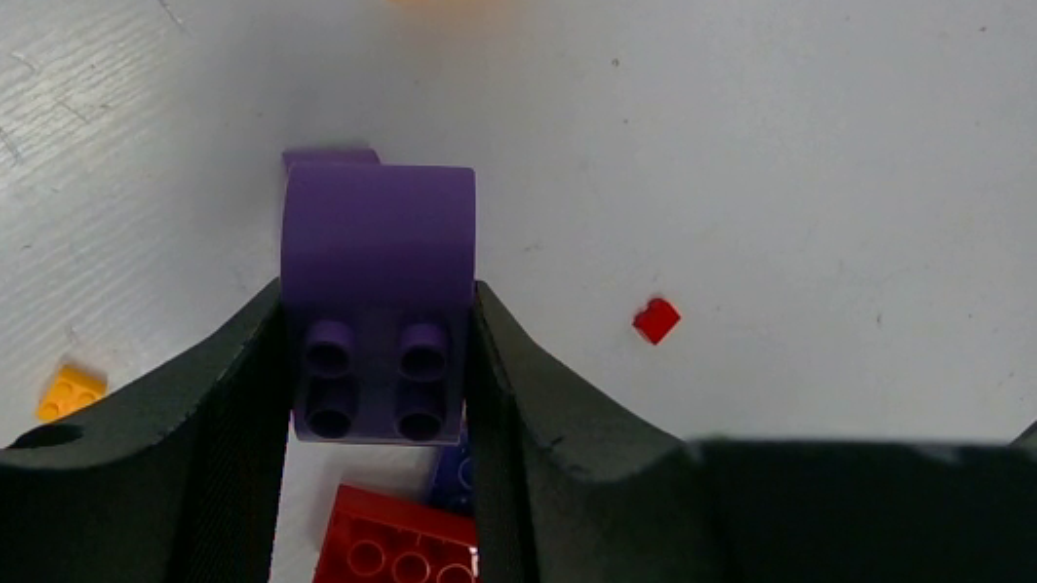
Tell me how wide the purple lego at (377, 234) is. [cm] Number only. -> 3.0
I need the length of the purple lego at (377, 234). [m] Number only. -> 0.050
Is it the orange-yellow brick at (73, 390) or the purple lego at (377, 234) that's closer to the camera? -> purple lego
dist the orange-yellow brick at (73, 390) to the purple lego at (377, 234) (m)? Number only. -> 0.172
